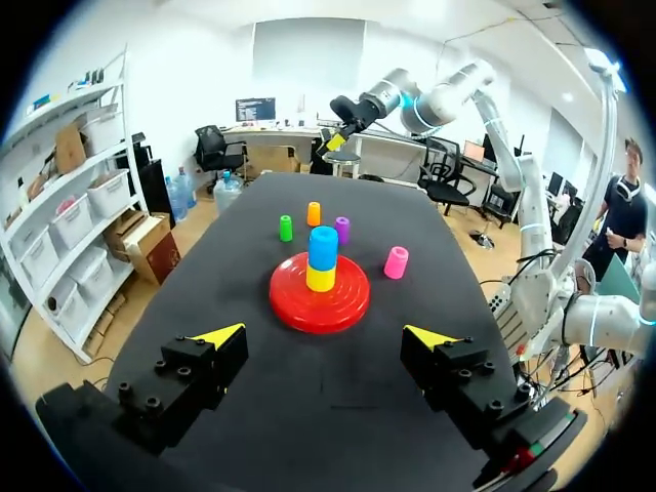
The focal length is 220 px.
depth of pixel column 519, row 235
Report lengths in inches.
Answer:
approximately 94.6 in
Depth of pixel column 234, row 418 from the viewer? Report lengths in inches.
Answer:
approximately 7.3 in
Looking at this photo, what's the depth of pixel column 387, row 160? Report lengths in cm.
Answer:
approximately 276.3 cm
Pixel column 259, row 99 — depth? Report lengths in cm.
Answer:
approximately 273.3 cm
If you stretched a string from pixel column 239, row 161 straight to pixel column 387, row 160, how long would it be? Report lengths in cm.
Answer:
approximately 200.9 cm
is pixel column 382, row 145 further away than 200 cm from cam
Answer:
yes
